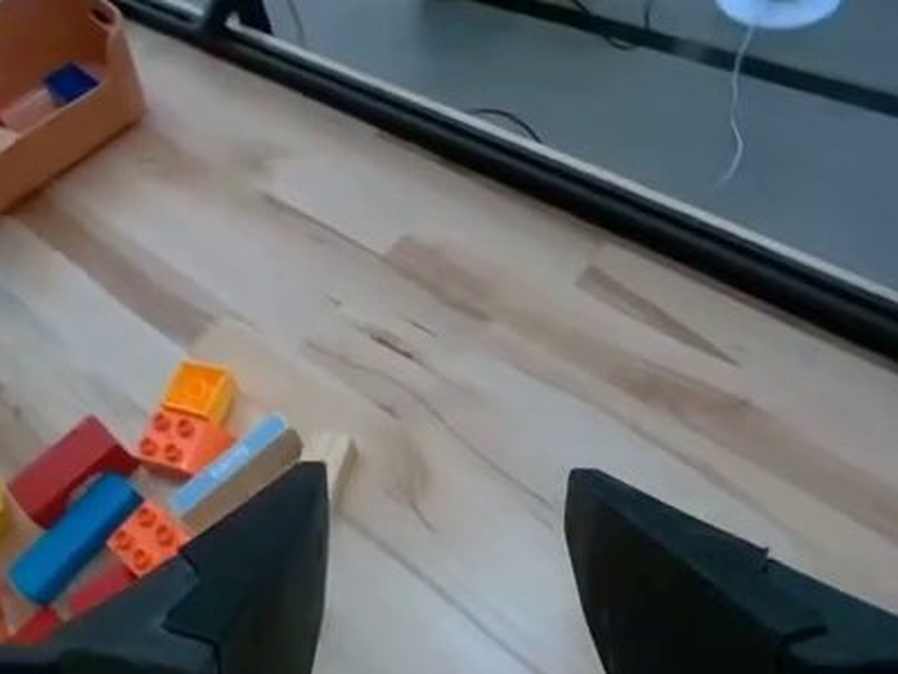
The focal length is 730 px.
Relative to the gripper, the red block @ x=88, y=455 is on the left.
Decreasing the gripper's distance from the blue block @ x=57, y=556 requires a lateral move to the left.
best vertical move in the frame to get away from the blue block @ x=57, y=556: up
